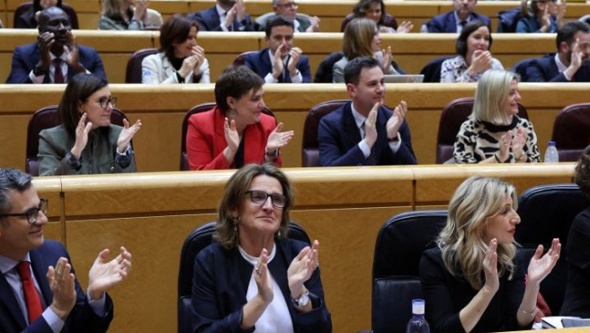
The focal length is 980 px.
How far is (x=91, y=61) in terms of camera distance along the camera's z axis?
575 centimetres

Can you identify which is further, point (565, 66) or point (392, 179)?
point (565, 66)

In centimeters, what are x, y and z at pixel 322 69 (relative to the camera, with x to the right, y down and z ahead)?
(17, -60, 606)

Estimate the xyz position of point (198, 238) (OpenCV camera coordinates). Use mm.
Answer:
(-292, 216, 2944)

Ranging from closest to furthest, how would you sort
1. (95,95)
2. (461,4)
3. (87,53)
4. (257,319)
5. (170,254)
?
(257,319) < (170,254) < (95,95) < (87,53) < (461,4)

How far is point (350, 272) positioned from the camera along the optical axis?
3597 mm

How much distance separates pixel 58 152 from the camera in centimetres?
407

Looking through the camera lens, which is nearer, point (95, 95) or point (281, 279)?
point (281, 279)

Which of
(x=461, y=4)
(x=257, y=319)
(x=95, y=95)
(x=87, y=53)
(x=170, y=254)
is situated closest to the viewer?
(x=257, y=319)

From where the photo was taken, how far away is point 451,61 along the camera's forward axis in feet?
20.1

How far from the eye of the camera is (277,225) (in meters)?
2.88

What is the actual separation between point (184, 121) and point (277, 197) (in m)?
1.71

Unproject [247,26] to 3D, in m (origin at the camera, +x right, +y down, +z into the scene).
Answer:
(-0.36, -1.06, 7.44)

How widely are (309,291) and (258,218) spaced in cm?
27

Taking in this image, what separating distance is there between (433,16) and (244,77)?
4.75m

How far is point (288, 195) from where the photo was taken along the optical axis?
2.95 metres

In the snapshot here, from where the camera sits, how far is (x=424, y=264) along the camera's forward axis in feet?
9.67

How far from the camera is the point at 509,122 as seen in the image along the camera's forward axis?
14.5ft

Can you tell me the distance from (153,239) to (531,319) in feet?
4.35

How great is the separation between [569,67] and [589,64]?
23cm

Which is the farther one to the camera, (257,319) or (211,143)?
(211,143)

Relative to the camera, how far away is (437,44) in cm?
697

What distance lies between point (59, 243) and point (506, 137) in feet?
7.03
